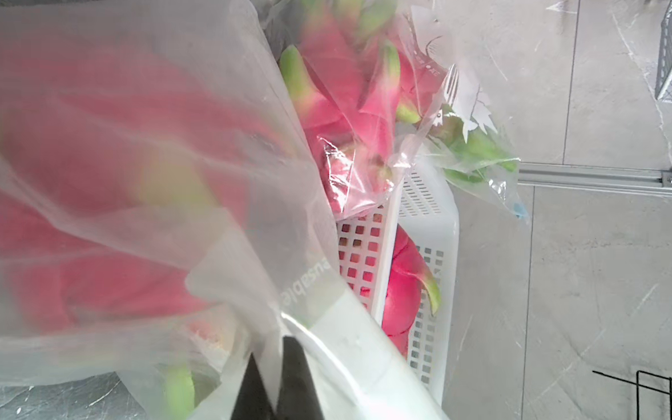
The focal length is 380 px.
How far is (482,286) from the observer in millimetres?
899

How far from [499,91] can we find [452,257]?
1.040ft

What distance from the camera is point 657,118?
0.66 meters

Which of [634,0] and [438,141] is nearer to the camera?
[438,141]

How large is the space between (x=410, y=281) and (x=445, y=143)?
0.373 feet

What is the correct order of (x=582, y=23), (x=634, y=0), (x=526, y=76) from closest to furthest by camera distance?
(x=634, y=0), (x=582, y=23), (x=526, y=76)

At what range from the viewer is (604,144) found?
0.76 metres

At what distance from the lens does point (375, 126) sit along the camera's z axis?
24.3cm

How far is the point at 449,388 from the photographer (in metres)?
0.87

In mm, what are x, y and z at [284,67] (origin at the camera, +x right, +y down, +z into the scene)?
(-34, -86, 235)

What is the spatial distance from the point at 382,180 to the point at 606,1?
41.2 cm

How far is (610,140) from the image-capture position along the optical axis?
0.74 meters

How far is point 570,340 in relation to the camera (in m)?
0.82

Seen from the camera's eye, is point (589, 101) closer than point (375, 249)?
No

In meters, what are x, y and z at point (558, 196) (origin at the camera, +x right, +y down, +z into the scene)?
(0.452, -0.037, 0.887)

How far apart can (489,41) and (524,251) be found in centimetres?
47.0

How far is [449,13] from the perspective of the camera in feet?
1.72

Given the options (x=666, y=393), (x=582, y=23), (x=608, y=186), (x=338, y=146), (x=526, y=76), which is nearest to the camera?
(x=338, y=146)

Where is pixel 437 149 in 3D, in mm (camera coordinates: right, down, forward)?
(81, -50, 330)

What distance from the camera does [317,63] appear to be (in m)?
0.24

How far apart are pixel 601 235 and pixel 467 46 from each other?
48.2 centimetres

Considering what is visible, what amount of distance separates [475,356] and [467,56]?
56.2cm
